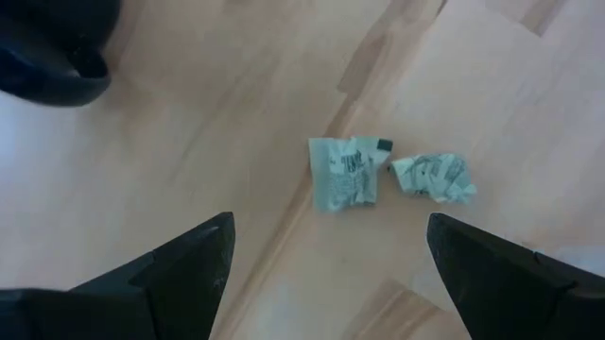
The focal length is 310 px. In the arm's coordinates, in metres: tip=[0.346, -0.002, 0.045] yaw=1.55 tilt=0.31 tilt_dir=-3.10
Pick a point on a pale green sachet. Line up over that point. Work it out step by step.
Pale green sachet: at (347, 160)
Going straight down, the gripper lands at: (327, 206)
Gap right in the picture ≈ 0.009 m
Gap up in the picture ≈ 0.024 m
Picture right, in the arm's axes = (cos(yaw), sin(yaw)) = (cos(1.55), sin(1.55)) = (0.021, 1.000)
Picture up, in the arm's axes = (-sin(yaw), cos(yaw)) = (-1.000, 0.021)
Move = gap right * picture right + gap up * picture up = 0.009 * (0.021, 1.000) + 0.024 * (-1.000, 0.021) = (-0.024, 0.010) m
Goal = tip + move = (0.346, -0.002) + (-0.024, 0.010) = (0.322, 0.008) m
Length of the move = sqrt((-0.024)^2 + 0.010^2) = 0.026 m
Lined up before the move (within 0.02 m)? 0.026 >= 0.02, so no
